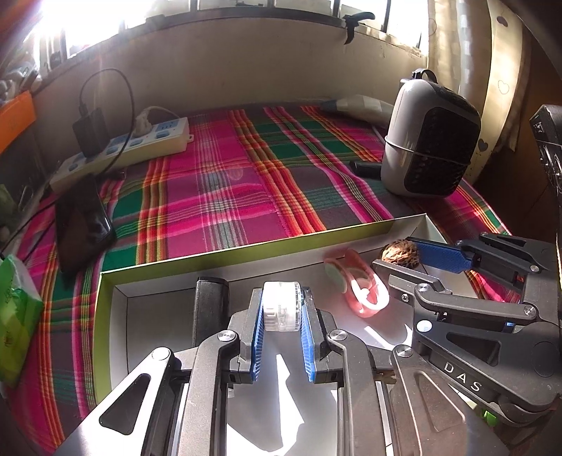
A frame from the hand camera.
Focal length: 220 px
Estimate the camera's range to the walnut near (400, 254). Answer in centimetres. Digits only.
12.8
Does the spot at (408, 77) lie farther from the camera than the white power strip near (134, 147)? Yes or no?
yes
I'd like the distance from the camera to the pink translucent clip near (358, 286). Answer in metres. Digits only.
0.126
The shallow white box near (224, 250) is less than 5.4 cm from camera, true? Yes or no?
no
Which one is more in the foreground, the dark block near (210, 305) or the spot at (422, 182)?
dark block near (210, 305)
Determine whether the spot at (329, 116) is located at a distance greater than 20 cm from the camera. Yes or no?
yes
